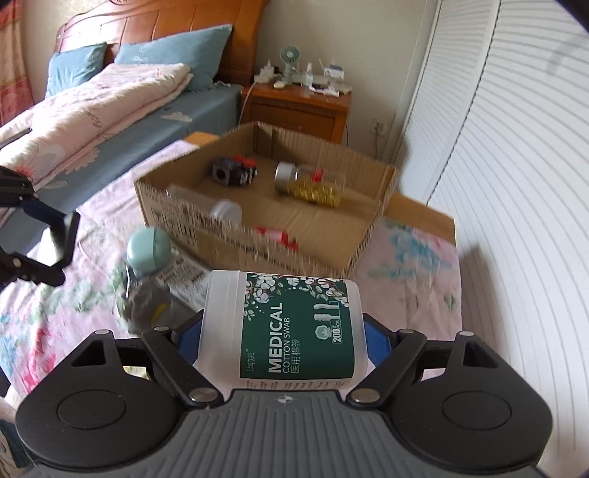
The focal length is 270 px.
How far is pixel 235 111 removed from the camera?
1.11 meters

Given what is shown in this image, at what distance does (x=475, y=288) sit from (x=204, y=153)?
20.75 inches

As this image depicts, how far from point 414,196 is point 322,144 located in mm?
772

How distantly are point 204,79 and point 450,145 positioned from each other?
3.417 feet

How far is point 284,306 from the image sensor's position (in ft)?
0.39

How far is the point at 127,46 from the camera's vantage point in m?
1.03

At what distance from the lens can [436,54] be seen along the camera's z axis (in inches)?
33.26

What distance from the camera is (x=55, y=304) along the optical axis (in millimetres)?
232

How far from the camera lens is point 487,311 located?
0.38 m

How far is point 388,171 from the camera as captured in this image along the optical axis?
374 mm

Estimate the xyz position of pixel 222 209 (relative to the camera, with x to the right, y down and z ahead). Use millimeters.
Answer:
(-65, -44, 275)

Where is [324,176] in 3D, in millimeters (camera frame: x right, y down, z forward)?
(50, -100, 350)

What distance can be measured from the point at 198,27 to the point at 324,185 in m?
1.36

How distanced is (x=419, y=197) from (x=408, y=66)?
2.595 feet

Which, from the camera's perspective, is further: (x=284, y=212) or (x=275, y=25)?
(x=275, y=25)

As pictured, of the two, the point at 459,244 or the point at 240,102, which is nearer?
the point at 459,244

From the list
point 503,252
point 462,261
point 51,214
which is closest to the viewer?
point 51,214

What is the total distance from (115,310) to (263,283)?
0.21m

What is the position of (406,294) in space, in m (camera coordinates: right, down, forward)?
(0.142, 0.050, 0.300)

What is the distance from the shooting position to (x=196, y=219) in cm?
25.1

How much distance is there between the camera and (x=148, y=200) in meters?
0.28

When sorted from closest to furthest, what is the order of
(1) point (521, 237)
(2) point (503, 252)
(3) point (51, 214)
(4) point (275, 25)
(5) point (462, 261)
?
(3) point (51, 214)
(1) point (521, 237)
(2) point (503, 252)
(5) point (462, 261)
(4) point (275, 25)
